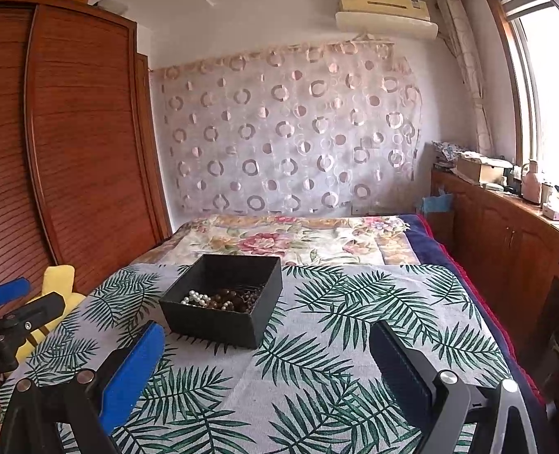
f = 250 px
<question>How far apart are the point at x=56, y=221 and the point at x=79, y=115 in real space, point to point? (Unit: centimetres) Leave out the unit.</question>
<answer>47.7</answer>
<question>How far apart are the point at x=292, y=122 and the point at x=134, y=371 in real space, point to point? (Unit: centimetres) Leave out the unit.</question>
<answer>213.3</answer>
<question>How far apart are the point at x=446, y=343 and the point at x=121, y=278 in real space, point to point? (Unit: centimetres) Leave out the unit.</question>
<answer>58.4</answer>
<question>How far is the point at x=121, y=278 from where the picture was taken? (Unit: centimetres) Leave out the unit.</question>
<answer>45.4</answer>
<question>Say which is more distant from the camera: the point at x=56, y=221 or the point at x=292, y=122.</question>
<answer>point at x=292, y=122</answer>
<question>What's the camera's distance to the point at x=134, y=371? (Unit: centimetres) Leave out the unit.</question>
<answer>6.9</answer>
